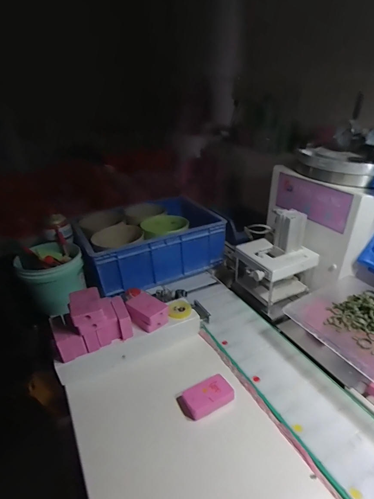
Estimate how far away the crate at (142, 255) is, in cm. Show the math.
Opposite edges: (84, 263), (226, 226)
True size ~ 37.5 cm
Size in pixels = sqrt((226 - 84)**2 + (263 - 226)**2) = 147 px
Focal length ~ 300 px
Distance from the camera = focal length * true size / size in pixels = 300 * 37.5 / 147 = 76.5 cm
